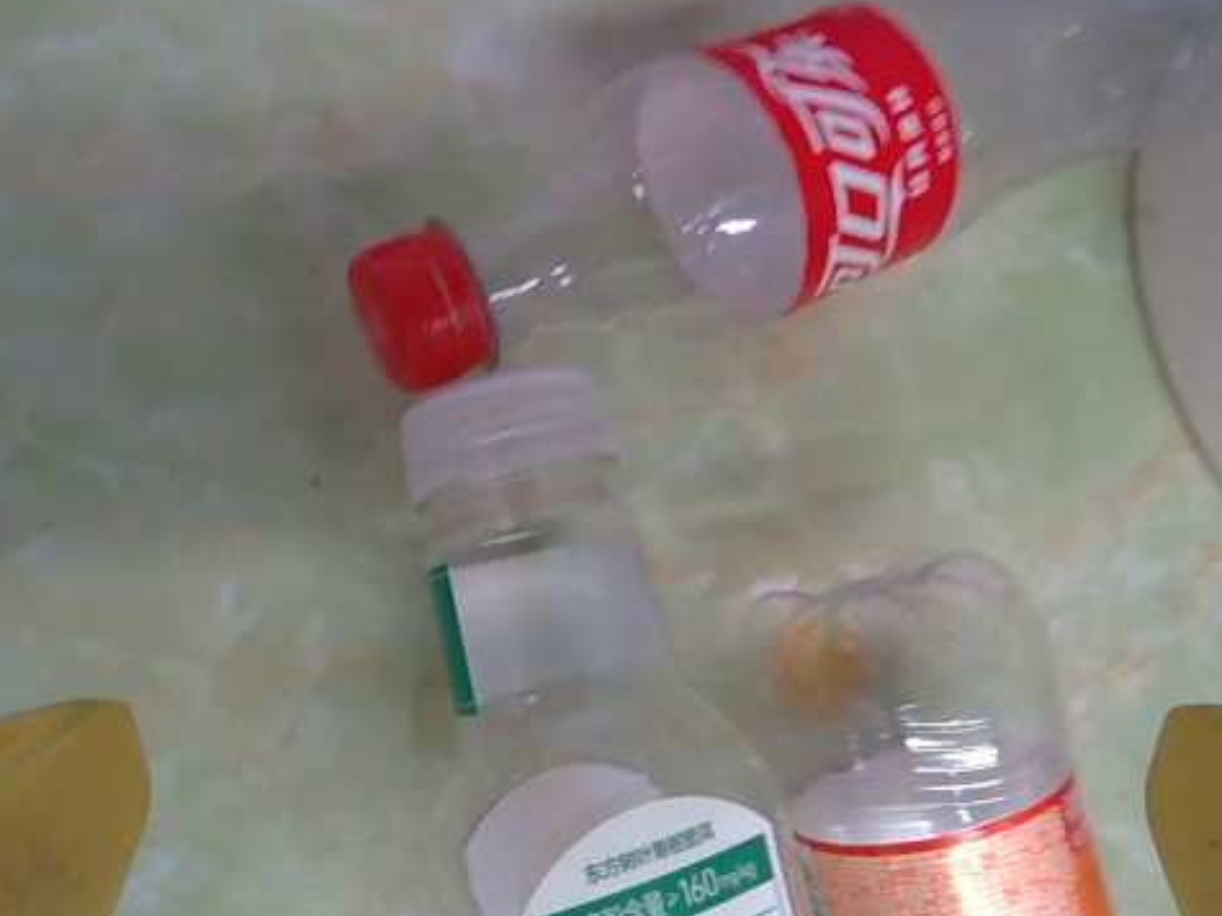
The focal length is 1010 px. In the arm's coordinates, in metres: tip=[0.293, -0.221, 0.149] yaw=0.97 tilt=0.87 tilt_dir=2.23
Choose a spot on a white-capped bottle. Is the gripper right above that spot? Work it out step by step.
White-capped bottle: pixel (613, 816)
Where the gripper would land: (465, 692)
Gap right in the picture ~ 0.020 m
Gap up in the picture ~ -0.017 m
Picture right, in the arm's axes = (cos(yaw), sin(yaw)) = (cos(0.97), sin(0.97)) = (0.565, 0.825)
Picture up, in the arm's axes = (-sin(yaw), cos(yaw)) = (-0.825, 0.565)
Move = gap right * picture right + gap up * picture up = 0.020 * (0.565, 0.825) + (-0.017) * (-0.825, 0.565) = (0.025, 0.007) m
Target = tip + move = (0.293, -0.221) + (0.025, 0.007) = (0.318, -0.214) m
Length of the move = sqrt(0.025**2 + 0.007**2) = 0.026 m
Lined up (within 0.02 m)? 0.026 >= 0.02, so no
